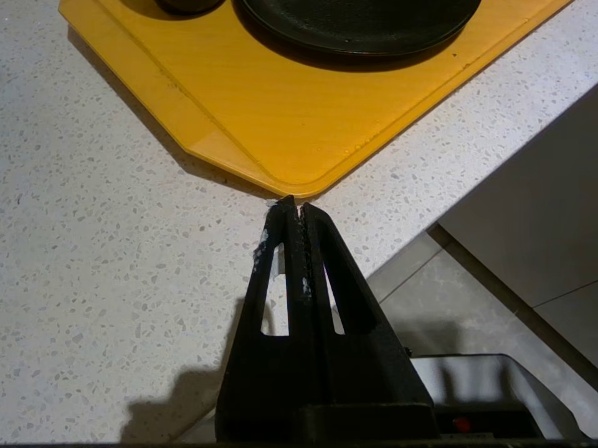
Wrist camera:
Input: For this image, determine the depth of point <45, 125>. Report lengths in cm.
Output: approximately 28.6cm
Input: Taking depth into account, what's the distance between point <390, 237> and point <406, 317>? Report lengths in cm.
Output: approximately 93.7cm
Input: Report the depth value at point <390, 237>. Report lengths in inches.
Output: approximately 10.5in
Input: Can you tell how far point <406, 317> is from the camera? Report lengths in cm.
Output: approximately 113.9cm
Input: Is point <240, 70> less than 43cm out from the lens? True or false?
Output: true
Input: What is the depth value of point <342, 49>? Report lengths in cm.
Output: approximately 31.6cm
